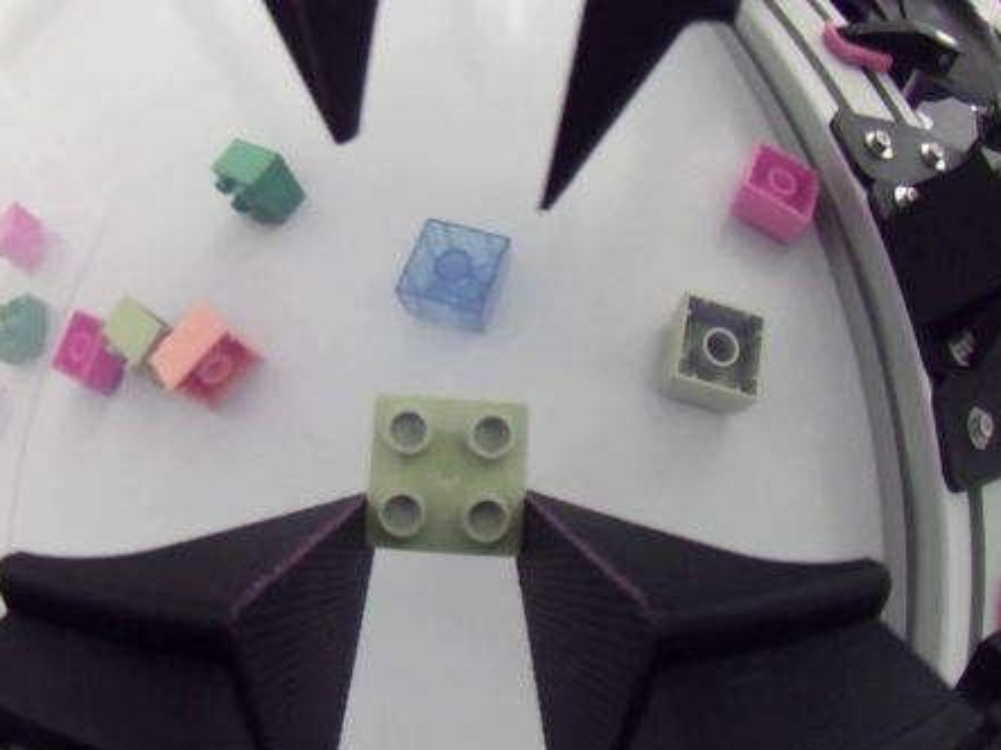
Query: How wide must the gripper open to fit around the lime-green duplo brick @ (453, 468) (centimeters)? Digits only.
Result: 3.0
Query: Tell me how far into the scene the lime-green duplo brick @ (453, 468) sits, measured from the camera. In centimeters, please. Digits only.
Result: 9.7
